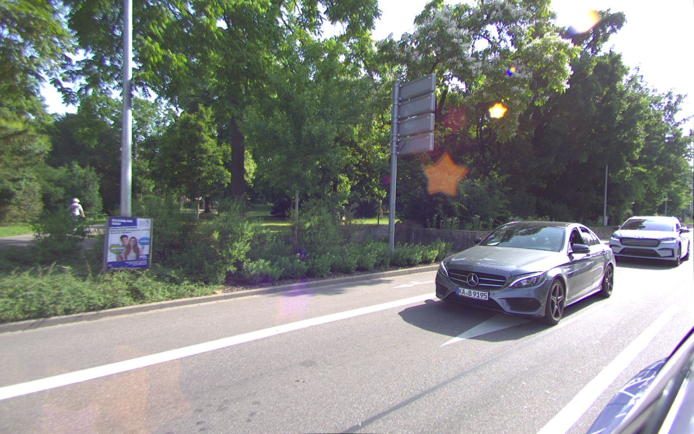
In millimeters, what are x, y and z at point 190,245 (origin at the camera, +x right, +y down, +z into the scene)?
(-3659, 750, 8643)

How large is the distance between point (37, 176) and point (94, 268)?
63.2 feet

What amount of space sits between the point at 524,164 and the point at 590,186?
34.7 ft

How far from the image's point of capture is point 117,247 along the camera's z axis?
6.12 metres

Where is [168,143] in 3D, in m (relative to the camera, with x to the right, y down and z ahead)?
(-13.16, -5.06, 27.22)

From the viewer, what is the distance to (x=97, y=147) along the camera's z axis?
112 feet

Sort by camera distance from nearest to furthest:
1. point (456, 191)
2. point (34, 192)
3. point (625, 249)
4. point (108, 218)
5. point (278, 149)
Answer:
point (108, 218), point (278, 149), point (625, 249), point (456, 191), point (34, 192)

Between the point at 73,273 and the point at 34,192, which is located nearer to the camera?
the point at 73,273

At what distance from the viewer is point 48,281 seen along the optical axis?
5.11 meters

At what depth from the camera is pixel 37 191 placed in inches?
779

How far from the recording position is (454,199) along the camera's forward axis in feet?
49.0

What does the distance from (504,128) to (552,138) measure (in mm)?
4997

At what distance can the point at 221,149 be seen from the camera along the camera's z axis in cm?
2758

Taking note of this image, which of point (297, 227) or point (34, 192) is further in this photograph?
point (34, 192)

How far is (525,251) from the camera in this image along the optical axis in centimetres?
565

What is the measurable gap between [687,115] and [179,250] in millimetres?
48974

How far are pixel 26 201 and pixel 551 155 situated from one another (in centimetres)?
2861

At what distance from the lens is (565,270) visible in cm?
549

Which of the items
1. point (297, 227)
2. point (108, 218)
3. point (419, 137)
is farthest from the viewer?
point (419, 137)

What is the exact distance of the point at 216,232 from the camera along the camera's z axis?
23.1 feet

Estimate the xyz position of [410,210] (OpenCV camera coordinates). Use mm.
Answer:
(2997, -101, 15708)

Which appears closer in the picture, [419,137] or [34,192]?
[419,137]

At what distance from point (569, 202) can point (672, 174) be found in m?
26.0
